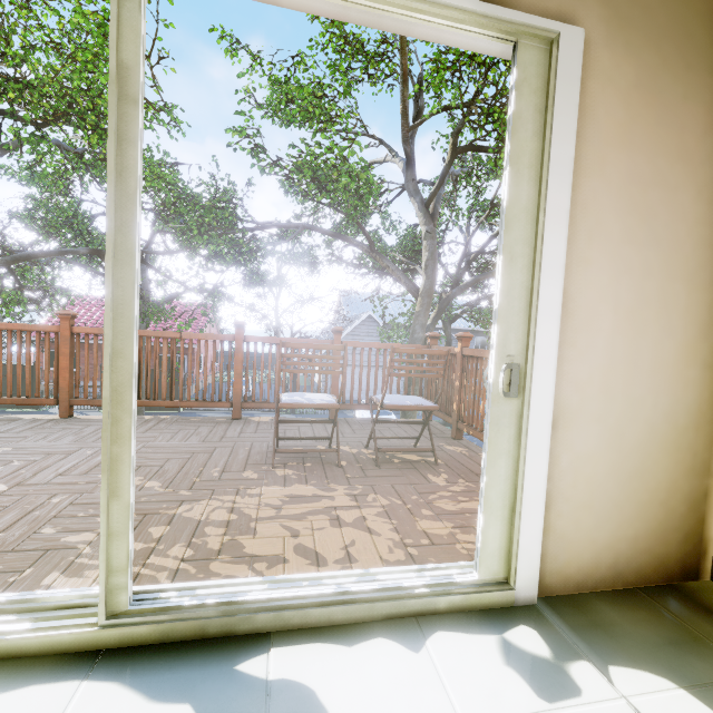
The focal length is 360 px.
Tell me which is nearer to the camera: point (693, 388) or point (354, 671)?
point (354, 671)

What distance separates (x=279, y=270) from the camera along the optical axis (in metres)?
35.1

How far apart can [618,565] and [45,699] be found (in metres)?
1.99

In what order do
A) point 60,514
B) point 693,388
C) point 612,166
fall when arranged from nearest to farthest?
point 612,166
point 693,388
point 60,514

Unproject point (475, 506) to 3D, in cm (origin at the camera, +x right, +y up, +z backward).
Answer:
(73, -92, -218)

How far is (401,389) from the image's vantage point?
25250 mm

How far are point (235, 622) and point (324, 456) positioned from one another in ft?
5.89

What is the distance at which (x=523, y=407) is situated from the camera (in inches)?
52.5

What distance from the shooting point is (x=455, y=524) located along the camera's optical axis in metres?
1.96

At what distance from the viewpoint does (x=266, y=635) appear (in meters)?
1.17

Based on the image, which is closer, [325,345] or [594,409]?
[594,409]

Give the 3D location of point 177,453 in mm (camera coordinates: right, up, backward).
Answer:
(-1409, -768, -2809)

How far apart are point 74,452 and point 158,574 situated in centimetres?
187

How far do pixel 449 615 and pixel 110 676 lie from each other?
1071 millimetres

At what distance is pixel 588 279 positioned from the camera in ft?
4.51

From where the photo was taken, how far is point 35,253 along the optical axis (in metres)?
9.62

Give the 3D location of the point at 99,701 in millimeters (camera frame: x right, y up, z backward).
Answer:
(-674, -904, -935)

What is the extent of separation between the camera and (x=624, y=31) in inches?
52.7

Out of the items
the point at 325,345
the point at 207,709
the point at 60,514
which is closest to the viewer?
the point at 207,709

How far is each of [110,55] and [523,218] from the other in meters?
1.38

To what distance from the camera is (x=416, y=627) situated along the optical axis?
123cm

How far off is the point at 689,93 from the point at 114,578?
8.90 feet
